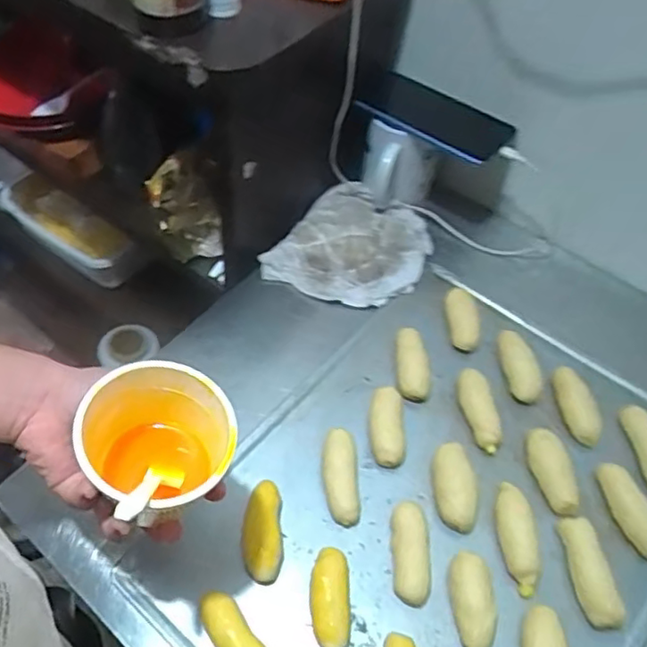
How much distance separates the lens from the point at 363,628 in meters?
0.458

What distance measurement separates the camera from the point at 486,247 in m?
0.711

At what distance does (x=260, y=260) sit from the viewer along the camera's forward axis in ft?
2.264

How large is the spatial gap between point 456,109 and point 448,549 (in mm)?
457

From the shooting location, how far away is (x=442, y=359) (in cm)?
60.7

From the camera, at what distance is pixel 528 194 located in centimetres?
71.1

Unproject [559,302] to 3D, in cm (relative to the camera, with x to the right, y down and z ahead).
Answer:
(23.6, -1.9, 66.8)

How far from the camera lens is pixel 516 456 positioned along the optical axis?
55.1 centimetres

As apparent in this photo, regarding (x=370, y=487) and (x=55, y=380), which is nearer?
(x=55, y=380)

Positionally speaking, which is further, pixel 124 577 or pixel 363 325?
pixel 363 325

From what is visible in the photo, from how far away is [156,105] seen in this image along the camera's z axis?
74.6cm

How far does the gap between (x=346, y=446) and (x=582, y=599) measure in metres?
0.208

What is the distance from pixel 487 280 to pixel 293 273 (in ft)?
0.665

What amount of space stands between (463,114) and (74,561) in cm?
58.8

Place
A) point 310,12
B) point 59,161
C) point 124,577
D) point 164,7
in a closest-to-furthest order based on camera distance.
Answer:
point 124,577
point 164,7
point 310,12
point 59,161

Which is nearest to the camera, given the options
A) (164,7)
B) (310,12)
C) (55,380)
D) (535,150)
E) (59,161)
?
(55,380)

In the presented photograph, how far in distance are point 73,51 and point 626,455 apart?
2.917 feet

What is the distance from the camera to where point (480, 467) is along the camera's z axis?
0.543 meters

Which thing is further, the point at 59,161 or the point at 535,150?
the point at 59,161

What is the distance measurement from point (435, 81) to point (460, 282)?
0.216 m

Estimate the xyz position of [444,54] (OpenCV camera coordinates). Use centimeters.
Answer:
(11.9, -27.0, 67.3)

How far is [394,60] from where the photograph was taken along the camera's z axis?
706 millimetres

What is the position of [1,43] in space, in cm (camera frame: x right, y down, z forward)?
(-52.5, -45.4, 98.3)
